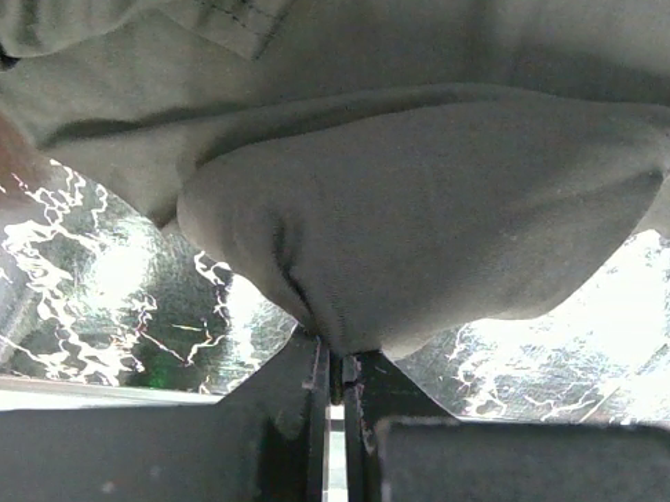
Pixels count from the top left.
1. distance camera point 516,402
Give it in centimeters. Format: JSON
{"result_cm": 36.5}
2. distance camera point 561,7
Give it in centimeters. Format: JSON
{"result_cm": 16.8}
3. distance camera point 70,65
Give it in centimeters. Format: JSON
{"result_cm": 18.9}
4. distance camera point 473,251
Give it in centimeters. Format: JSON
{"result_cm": 16.2}
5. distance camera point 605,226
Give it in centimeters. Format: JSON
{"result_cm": 17.8}
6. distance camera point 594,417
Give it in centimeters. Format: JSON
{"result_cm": 37.8}
